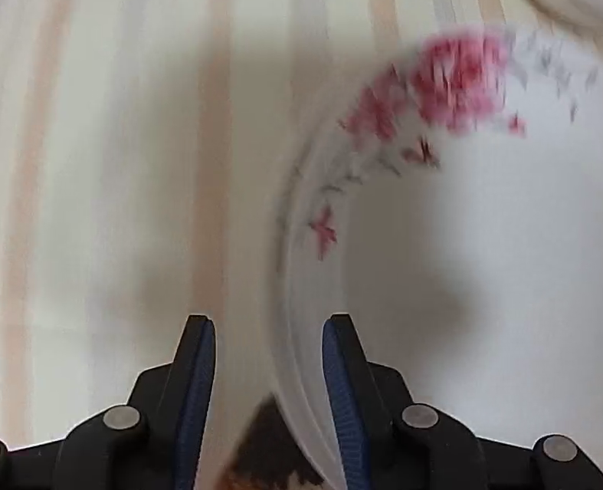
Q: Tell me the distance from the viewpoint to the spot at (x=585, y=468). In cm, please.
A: I'd say 6.3 centimeters.
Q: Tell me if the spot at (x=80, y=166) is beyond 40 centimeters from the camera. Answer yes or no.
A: no
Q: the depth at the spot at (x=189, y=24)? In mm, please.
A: That's 195 millimeters.
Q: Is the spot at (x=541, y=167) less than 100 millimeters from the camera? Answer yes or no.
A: no
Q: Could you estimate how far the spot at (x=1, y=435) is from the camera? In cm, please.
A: The camera is 15.4 centimeters from the spot at (x=1, y=435).
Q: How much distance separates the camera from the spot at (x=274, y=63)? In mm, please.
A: Approximately 196 millimeters.
